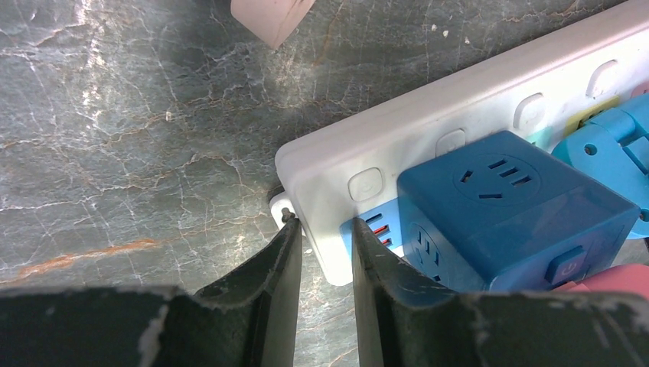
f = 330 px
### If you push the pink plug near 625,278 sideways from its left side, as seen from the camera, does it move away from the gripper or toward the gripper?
Away from the gripper

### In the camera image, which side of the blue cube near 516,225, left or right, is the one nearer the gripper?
Left

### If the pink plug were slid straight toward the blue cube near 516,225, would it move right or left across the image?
Left

